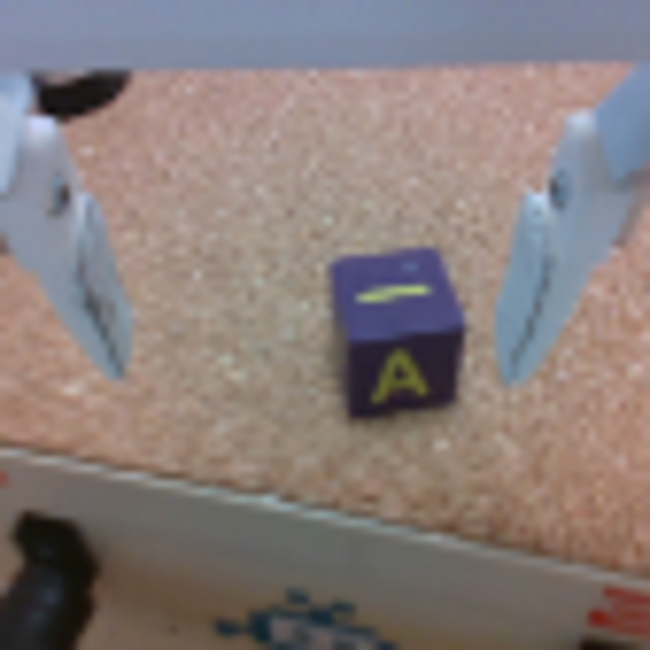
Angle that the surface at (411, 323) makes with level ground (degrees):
6
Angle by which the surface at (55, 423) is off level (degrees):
0
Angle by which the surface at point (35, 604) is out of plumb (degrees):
80
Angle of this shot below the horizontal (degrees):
48
